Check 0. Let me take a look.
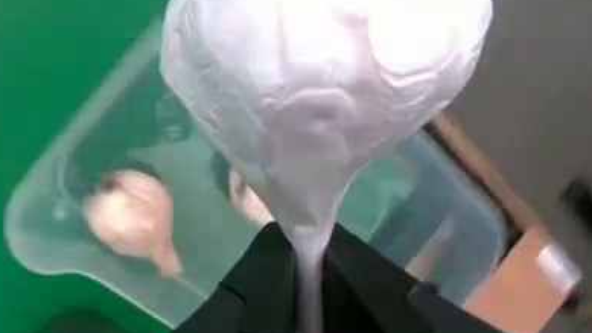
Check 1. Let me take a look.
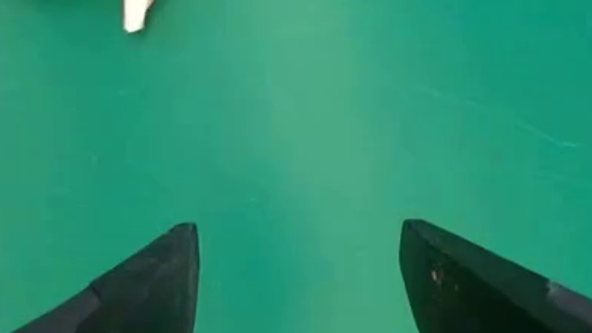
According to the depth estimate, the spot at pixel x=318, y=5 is 35.3 cm from the camera.
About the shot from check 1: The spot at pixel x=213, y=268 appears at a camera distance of 32.7 cm.
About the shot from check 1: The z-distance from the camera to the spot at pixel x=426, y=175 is 34.8 cm.
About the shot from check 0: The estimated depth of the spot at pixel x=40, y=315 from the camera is 24.6 cm.
